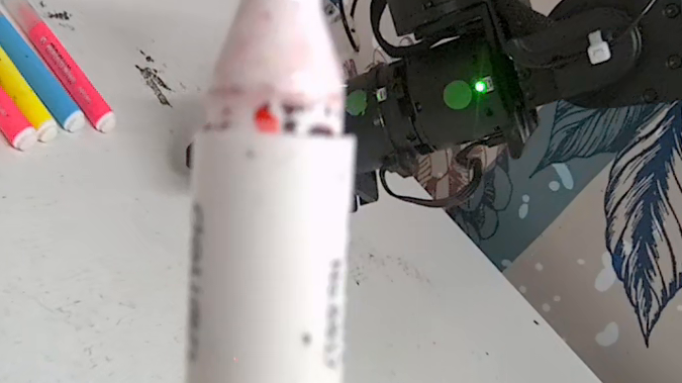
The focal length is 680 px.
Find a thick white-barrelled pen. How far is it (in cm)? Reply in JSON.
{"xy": [270, 148], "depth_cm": 5.8}
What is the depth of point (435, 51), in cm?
38.9
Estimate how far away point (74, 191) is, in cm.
41.5
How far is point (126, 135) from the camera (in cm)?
48.6
